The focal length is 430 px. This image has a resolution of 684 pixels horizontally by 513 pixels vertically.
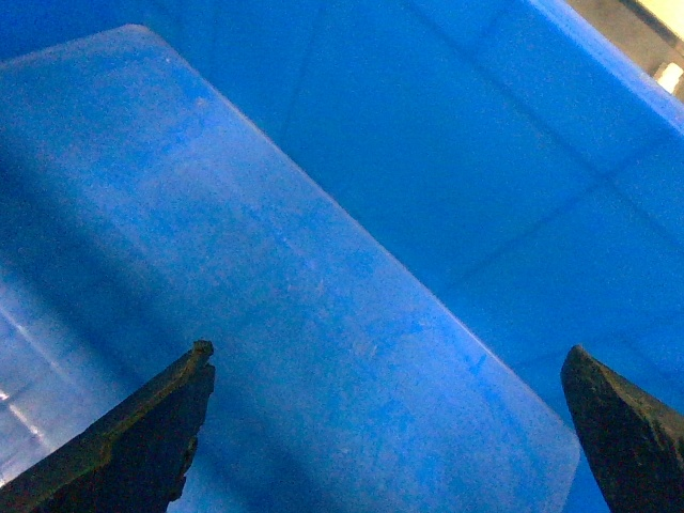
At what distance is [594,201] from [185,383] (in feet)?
0.554

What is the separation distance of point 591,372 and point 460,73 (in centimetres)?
13.6

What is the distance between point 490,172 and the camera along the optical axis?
0.197 m

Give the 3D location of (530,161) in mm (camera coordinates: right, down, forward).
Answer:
(78, -44, 183)

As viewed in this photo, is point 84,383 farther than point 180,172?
No

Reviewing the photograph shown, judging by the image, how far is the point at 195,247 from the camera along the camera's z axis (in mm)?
242

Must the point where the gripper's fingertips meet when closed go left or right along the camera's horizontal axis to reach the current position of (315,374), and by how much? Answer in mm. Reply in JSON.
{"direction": "left", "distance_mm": 27}

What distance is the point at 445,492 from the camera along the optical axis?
230 millimetres

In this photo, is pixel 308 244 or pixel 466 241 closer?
pixel 466 241

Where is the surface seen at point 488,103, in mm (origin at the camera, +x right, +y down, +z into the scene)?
(59, -67, 179)

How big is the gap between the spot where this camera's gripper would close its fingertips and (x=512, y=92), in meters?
0.128

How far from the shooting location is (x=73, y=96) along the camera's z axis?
0.253 meters

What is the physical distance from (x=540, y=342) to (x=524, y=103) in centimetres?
13.6

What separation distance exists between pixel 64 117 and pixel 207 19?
0.331ft

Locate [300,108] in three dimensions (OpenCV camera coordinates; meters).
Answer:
(-0.027, -0.091, 0.250)

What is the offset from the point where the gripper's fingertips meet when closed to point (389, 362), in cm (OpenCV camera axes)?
(1.5, 3.5, 14.9)

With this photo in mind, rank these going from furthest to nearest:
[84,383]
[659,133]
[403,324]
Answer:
[403,324] → [84,383] → [659,133]

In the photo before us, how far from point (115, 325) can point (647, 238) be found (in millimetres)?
244

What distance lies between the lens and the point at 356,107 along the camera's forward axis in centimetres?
22.4

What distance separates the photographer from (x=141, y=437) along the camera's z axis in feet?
0.237

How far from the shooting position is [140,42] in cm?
28.4

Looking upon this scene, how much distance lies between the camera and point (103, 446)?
0.068 meters

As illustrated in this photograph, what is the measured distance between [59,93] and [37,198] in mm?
70

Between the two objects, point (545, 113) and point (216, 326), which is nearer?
point (545, 113)

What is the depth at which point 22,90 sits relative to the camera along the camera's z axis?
245mm

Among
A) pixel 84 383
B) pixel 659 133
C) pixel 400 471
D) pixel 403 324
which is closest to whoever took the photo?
pixel 659 133

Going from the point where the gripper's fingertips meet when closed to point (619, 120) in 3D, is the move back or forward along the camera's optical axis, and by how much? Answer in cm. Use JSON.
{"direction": "forward", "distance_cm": 5.1}
